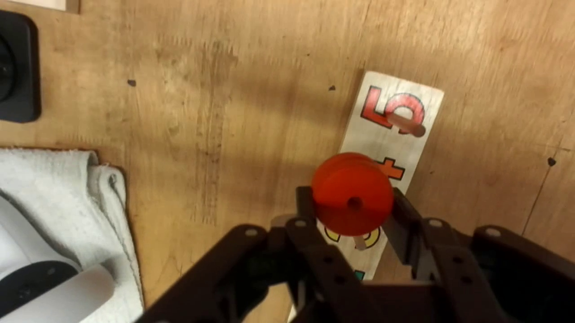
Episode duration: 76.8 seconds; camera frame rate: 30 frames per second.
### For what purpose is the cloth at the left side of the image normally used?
Wiping or drying things

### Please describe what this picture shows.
The picture shows a wooden surface seen from above, with a dark gripper at a round orange-red piece over a pale board bearing coloured numerals and pegs, and a whitish cloth with a white device to the left.

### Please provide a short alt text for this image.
A black gripper is positioned at a round orange-red piece above a numbered wooden board.

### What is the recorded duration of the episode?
The recorded duration of the episode is 76.8 seconds.

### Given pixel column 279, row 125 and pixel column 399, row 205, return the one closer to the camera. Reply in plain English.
Pixel column 399, row 205, it seems.

